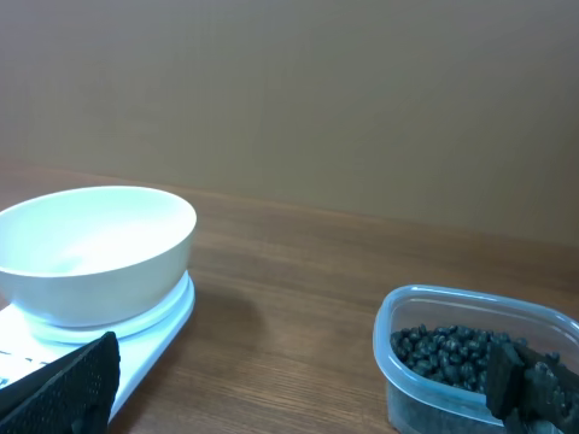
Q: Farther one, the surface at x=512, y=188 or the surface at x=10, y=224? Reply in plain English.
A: the surface at x=512, y=188
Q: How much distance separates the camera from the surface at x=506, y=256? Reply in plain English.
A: 52.7 cm from the camera.
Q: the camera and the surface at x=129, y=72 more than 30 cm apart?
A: Yes
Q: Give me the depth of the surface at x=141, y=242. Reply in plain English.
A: Its depth is about 41.1 cm.
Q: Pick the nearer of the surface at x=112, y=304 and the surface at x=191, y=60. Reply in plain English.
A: The surface at x=112, y=304, I think.
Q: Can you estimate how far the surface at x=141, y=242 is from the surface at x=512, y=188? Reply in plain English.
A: Best guess: 50.0 cm.
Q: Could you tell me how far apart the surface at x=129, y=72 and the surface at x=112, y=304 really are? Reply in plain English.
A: About 46.7 cm apart.
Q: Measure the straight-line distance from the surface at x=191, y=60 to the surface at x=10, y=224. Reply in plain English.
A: Straight line: 36.5 cm.
